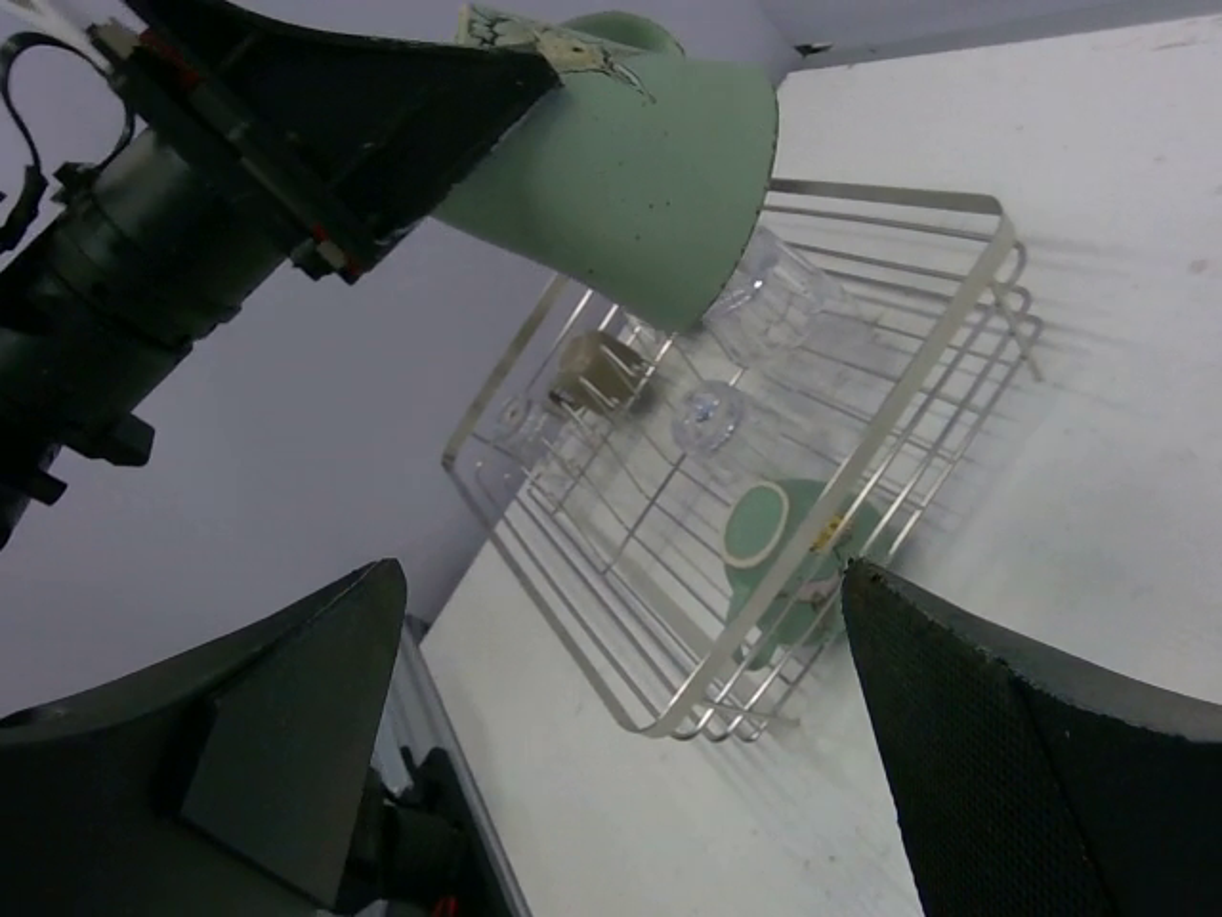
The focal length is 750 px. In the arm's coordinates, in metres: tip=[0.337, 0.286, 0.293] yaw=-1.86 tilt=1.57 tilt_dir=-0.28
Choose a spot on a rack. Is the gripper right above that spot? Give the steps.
Rack: at (898, 411)
Spot straight below the gripper: (1099, 823)
Error right in the image ≈ 0.005 m, ignoring height (the point only appears left of the landing spot because of the viewpoint)
Error up in the image ≈ 0.156 m
Image right, in the arm's axes = (cos(yaw), sin(yaw)) = (cos(-1.86), sin(-1.86)) = (-0.285, -0.958)
Image up, in the arm's axes = (-sin(yaw), cos(yaw)) = (0.958, -0.285)
Move = error right × image right + error up × image up = 0.005 × (-0.285, -0.958) + 0.156 × (0.958, -0.285) = (0.148, -0.049) m
Goal = tip + move = (0.337, 0.286) + (0.148, -0.049) = (0.485, 0.237) m
Distance to move = √(0.148² + (-0.049)²) = 0.156 m
Lined up (within 0.02 m)? 0.156 ≥ 0.02, so no
